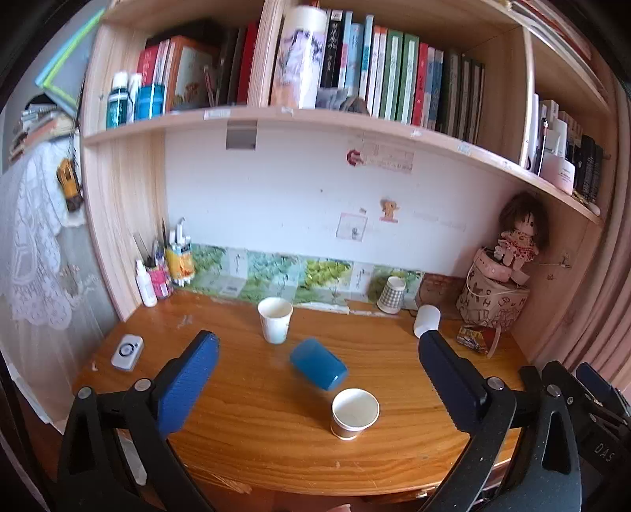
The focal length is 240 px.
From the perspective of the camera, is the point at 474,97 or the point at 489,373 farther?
the point at 489,373

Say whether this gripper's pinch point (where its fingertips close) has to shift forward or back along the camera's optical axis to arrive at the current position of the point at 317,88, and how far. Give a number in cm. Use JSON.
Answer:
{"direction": "forward", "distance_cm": 14.8}

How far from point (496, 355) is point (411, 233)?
432 mm

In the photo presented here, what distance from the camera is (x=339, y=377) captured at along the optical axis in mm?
402

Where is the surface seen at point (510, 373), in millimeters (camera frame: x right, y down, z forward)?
(516, 293, 437)

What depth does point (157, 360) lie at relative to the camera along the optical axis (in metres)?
0.402

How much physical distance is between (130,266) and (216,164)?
34.9cm

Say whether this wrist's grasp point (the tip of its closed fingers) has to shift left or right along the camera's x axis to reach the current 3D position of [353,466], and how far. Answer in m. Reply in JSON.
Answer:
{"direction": "right", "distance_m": 0.059}

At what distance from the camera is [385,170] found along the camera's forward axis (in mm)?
548

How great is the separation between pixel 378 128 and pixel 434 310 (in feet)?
1.641

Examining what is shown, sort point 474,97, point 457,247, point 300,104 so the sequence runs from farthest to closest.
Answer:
1. point 457,247
2. point 474,97
3. point 300,104

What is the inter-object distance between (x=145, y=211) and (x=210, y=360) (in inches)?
24.23

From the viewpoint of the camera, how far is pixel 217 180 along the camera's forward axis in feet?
1.916

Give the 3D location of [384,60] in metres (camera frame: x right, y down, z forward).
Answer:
(0.121, -0.361, 0.304)

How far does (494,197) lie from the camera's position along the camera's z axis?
540mm

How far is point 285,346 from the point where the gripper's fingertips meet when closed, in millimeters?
409

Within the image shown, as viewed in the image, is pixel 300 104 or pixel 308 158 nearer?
pixel 300 104

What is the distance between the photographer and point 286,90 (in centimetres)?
25.5

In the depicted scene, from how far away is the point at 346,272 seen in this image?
68.4cm

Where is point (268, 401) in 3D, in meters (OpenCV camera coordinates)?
(-0.087, 0.249, 0.380)

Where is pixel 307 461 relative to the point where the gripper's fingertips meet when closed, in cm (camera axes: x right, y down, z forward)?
(-1.4, 27.5, 15.5)

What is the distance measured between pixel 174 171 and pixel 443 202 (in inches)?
29.60

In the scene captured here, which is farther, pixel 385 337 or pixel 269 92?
pixel 385 337

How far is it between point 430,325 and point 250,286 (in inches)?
19.85

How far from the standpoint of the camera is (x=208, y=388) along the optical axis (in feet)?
1.240

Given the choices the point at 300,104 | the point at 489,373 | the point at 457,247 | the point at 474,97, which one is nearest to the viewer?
the point at 300,104

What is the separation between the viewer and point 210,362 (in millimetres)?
96
